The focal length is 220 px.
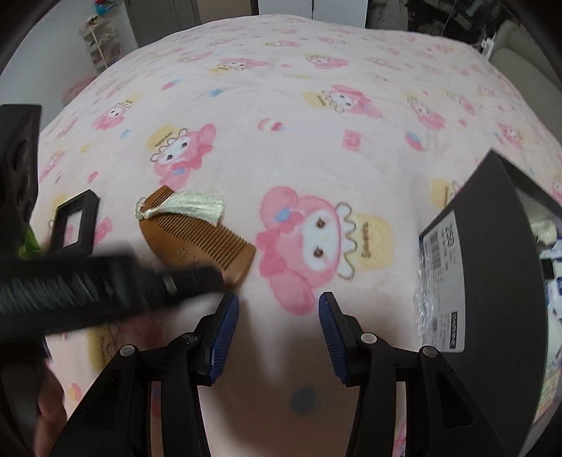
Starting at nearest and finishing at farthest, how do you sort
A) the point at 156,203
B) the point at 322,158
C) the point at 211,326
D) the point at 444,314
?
the point at 211,326 < the point at 444,314 < the point at 156,203 < the point at 322,158

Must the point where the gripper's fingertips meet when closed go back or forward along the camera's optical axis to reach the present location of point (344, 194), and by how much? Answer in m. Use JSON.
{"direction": "forward", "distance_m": 0.028}

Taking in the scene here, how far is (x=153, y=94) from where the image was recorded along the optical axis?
24.8 cm

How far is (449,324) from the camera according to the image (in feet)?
0.329

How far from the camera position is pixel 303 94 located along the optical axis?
0.220 meters

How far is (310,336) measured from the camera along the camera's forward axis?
4.67 inches

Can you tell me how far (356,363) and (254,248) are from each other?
0.311 ft

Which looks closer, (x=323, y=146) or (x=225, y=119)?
(x=323, y=146)

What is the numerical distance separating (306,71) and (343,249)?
0.942 ft

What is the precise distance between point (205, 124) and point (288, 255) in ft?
0.559

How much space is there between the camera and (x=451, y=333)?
94 mm

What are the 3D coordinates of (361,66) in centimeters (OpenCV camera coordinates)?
(15.4, -32.1, 28.3)

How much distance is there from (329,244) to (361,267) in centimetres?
2.7

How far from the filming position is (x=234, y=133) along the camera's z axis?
19.1 cm

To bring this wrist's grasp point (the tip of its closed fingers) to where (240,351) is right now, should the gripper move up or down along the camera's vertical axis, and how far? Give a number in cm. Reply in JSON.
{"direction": "down", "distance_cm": 3.0}

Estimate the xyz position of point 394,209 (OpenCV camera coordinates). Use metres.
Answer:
(0.093, -0.024, 0.154)

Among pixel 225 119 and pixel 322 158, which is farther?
pixel 225 119

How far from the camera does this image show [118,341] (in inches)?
4.66

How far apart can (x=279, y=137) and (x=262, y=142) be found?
0.055 feet

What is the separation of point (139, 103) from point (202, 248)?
0.300 meters

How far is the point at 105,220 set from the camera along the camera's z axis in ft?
0.529

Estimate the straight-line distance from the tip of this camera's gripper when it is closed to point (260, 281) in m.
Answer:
0.017

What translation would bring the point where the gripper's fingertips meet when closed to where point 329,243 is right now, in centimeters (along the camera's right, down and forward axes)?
(3.3, -3.4, 1.3)

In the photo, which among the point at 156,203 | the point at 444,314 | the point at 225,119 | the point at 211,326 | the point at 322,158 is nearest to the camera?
the point at 211,326

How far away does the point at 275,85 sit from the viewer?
0.230 m

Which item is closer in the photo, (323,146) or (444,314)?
(444,314)

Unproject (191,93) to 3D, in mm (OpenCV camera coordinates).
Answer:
(-120, -204, 232)
